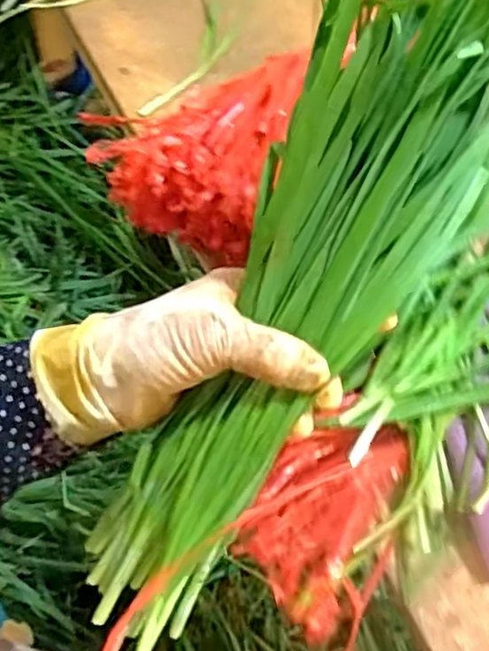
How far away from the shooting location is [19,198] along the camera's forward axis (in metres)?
0.826

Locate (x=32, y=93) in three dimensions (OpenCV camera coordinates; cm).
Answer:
(-27.2, -29.8, 86.2)

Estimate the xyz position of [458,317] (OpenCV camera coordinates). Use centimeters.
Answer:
(13.1, -0.6, 41.8)

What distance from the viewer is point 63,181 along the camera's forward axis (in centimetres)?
88.3

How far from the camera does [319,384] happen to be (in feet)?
1.026

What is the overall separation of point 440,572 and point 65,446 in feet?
0.733

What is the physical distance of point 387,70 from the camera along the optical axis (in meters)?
0.278

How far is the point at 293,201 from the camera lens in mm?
301

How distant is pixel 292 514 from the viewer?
1.299 ft

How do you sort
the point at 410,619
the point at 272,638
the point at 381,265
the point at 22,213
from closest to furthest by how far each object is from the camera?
1. the point at 381,265
2. the point at 410,619
3. the point at 272,638
4. the point at 22,213

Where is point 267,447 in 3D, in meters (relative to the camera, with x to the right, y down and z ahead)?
(0.010, 0.055, 0.319)

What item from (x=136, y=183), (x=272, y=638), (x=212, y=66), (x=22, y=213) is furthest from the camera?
(x=22, y=213)

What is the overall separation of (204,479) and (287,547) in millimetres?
101

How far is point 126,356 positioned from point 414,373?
0.169 metres

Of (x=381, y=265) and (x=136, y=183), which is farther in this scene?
(x=136, y=183)

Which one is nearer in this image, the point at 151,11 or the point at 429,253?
the point at 429,253

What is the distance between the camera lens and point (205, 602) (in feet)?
2.396

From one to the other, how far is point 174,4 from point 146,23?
1.21 inches

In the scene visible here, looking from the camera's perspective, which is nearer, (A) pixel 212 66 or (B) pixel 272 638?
(A) pixel 212 66

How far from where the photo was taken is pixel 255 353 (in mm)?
300

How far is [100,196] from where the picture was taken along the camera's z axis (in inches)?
35.81

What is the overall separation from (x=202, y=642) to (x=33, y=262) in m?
0.451
